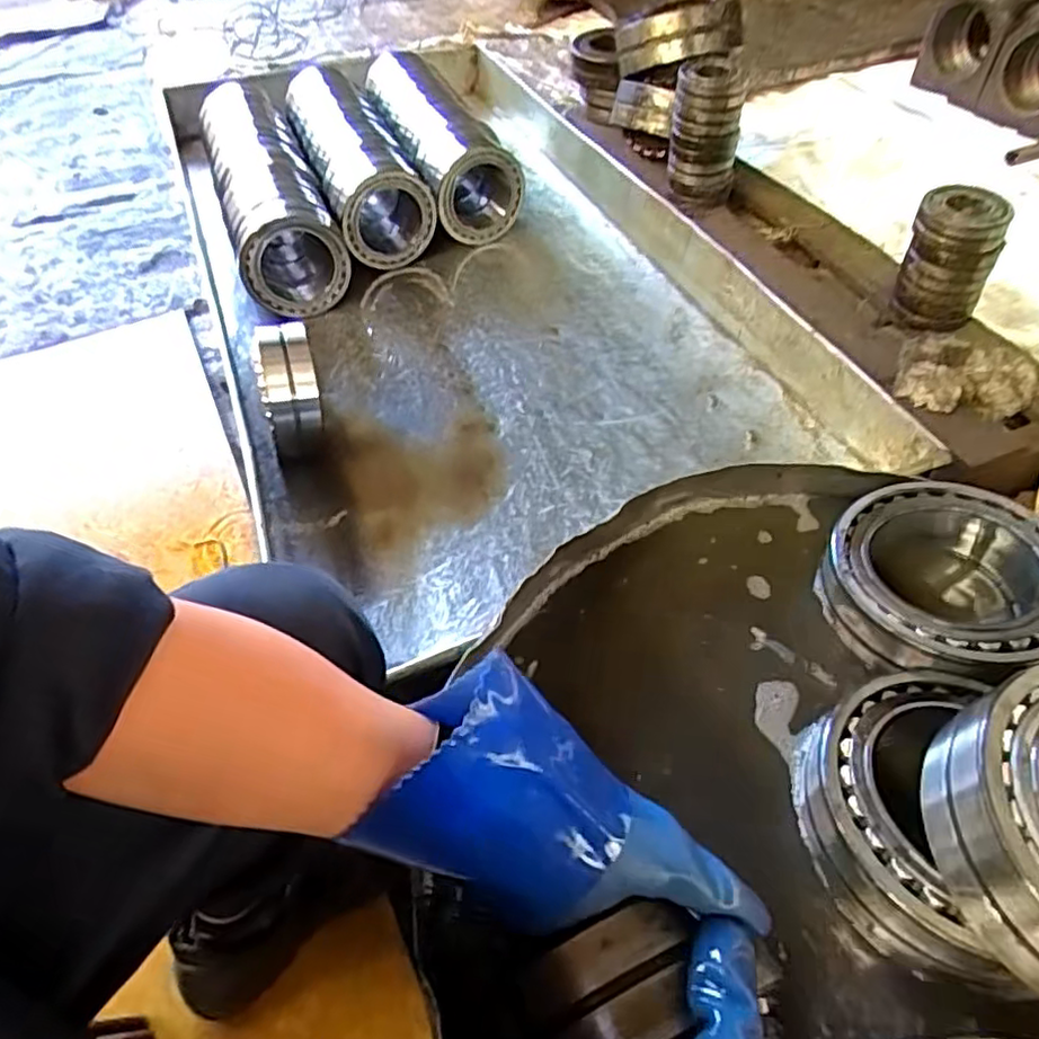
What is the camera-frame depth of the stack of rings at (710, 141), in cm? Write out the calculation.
Edges: (715, 57), (693, 206)
True size across the view: about 26.2 cm
Apparent size = sqrt((715 - 693)^2 + (206 - 57)^2) = 151 px
Focal length: about 710 px
Distance from the camera = focal length * true size / apparent size = 710 * 26.2 / 151 = 123.2 cm
